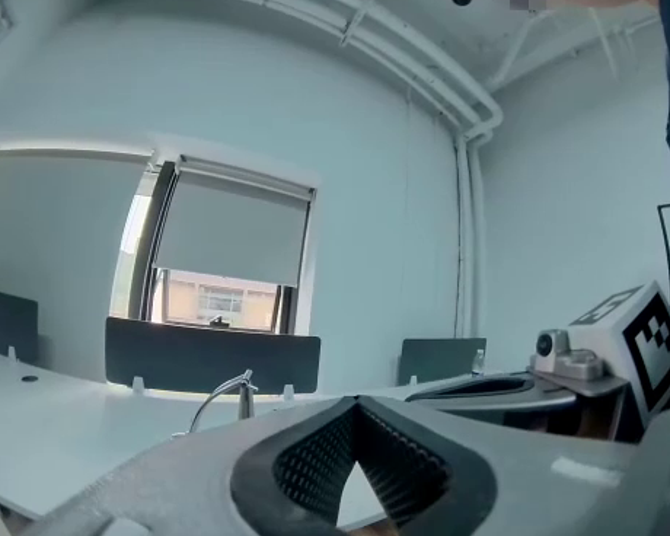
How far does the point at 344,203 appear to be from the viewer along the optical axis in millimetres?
1127

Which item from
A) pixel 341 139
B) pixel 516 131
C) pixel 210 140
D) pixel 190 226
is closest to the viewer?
pixel 210 140

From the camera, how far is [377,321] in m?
1.108

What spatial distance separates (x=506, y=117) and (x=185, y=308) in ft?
9.635

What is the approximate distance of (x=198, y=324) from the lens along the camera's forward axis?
4.003ft

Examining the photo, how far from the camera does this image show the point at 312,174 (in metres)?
1.104

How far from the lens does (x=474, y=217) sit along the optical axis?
1.550 metres

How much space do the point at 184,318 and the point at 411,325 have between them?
1361 millimetres

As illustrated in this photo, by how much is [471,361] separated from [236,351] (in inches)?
55.23

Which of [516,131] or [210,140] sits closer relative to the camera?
[210,140]

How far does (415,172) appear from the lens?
141.3 cm

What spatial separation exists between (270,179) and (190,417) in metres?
1.101

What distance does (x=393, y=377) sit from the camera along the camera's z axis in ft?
3.605

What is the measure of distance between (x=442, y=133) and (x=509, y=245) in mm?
1132

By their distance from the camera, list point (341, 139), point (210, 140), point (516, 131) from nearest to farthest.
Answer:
1. point (210, 140)
2. point (341, 139)
3. point (516, 131)

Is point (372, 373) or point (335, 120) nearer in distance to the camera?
point (372, 373)

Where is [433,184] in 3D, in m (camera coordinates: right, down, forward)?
(0.705, -0.631, 1.480)

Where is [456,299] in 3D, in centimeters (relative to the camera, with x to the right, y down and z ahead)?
(87.4, 21.6, 142.6)

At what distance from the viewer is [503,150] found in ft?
4.888

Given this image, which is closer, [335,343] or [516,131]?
[335,343]

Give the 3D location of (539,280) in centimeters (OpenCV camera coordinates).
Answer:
(136.2, 5.3, 111.1)

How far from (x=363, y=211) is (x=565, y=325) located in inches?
56.67

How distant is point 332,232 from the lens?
1.073m
